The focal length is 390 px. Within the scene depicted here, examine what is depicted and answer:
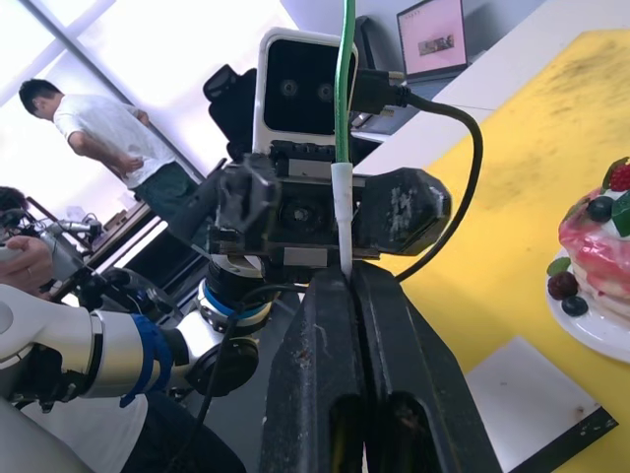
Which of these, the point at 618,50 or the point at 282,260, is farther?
the point at 618,50

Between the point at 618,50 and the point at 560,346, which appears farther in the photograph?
the point at 618,50

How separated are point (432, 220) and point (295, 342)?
56mm

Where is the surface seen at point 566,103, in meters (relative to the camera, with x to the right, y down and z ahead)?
(0.292, -0.150, 0.438)

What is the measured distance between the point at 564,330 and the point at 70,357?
345 millimetres

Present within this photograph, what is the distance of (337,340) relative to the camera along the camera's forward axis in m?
0.065

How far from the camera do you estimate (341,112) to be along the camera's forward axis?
97 millimetres

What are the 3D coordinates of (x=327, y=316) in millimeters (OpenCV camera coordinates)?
(2, 15, 70)

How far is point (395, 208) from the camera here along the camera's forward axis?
0.116 metres

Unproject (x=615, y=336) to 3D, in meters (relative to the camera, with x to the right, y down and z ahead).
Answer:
(0.178, 0.062, 0.223)

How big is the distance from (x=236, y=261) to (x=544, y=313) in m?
0.233

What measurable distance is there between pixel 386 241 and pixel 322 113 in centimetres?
9.2

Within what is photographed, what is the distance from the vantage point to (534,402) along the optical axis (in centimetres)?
23.5

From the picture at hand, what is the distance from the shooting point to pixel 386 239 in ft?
0.398

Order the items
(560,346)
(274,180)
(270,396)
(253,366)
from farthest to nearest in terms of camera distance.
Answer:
(253,366), (560,346), (274,180), (270,396)

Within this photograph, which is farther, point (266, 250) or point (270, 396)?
point (266, 250)

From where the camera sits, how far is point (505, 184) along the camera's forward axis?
1.329 feet

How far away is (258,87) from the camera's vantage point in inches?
7.28

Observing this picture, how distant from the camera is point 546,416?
225 mm

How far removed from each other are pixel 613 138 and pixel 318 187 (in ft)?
1.132

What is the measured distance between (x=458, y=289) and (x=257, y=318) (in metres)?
0.185

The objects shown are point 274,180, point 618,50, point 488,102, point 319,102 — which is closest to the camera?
point 274,180

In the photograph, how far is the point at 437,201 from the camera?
0.335ft
